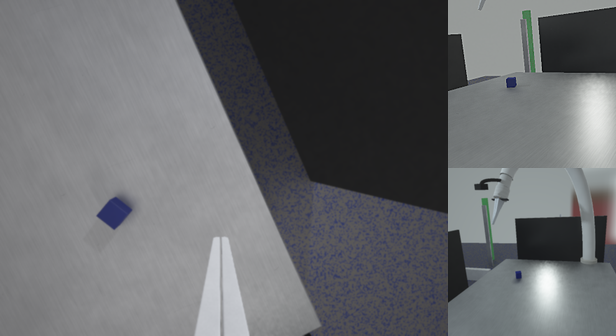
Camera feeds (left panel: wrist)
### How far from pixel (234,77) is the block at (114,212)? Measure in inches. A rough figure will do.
About 39 inches, straight-line.

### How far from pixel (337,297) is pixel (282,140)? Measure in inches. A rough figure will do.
About 29 inches, straight-line.

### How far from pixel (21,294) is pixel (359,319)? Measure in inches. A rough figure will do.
About 54 inches, straight-line.

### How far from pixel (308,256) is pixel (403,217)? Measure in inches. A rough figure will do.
About 18 inches, straight-line.

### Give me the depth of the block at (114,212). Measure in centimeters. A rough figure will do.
Maybe 36 centimeters.

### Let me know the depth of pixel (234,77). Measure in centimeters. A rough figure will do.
It's about 123 centimeters away.

